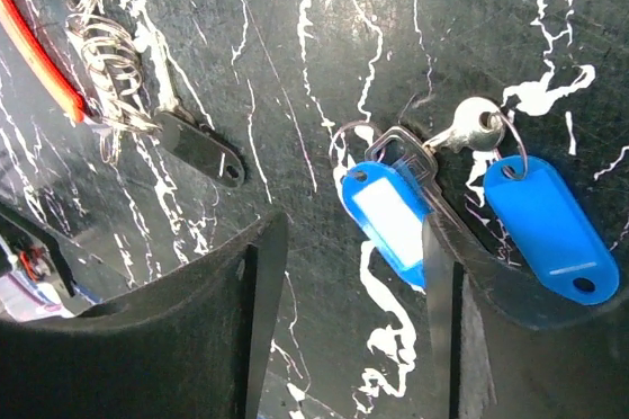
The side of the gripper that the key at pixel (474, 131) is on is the right.
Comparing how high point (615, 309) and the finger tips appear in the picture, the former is lower.
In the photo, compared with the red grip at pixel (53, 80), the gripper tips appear lower.
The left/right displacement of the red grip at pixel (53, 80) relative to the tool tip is 16.4 cm to the left.
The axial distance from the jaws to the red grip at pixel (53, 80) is 11.9 cm.
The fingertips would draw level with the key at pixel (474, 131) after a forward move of 0.9 cm.
